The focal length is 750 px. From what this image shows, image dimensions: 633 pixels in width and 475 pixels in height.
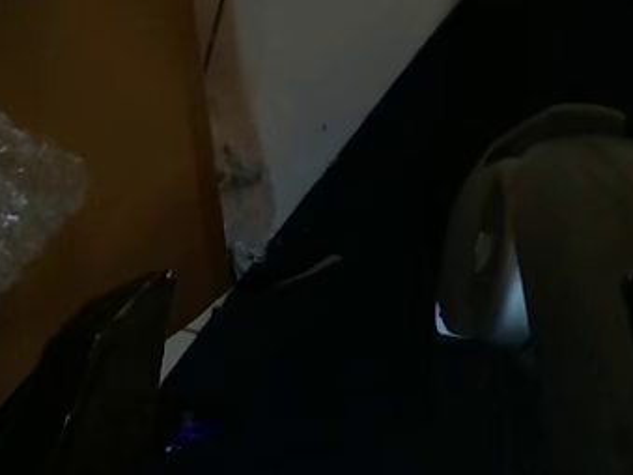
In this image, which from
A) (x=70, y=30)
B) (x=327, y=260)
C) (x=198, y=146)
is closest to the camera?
(x=70, y=30)

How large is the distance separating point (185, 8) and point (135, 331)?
1.467 feet

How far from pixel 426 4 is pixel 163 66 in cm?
23.3

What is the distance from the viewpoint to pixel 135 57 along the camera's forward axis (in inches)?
17.67

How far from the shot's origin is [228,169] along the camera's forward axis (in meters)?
0.608

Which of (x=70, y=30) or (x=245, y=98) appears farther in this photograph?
(x=245, y=98)

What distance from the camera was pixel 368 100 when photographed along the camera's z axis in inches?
24.11

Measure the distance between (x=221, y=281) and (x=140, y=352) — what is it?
44.9 cm

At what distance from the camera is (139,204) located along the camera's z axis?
1.498ft

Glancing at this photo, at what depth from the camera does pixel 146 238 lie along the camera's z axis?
467 millimetres

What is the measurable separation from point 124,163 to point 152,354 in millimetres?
351

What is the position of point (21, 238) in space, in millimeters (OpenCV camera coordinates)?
(-106, 0, 279)

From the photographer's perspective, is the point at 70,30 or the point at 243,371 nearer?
the point at 70,30

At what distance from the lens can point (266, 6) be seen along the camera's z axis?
587 mm

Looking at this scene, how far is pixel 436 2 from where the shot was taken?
23.59 inches

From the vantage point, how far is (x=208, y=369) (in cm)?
65.1

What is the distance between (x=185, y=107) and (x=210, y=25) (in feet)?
0.360

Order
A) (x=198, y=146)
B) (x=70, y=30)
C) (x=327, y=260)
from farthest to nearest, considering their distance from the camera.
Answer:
1. (x=327, y=260)
2. (x=198, y=146)
3. (x=70, y=30)

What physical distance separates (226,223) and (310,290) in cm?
9.1

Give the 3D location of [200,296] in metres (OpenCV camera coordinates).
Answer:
(-0.079, 0.039, 0.524)

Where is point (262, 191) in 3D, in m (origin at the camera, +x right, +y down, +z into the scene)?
(-0.044, -0.038, 0.617)

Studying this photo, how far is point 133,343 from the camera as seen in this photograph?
9.6 centimetres
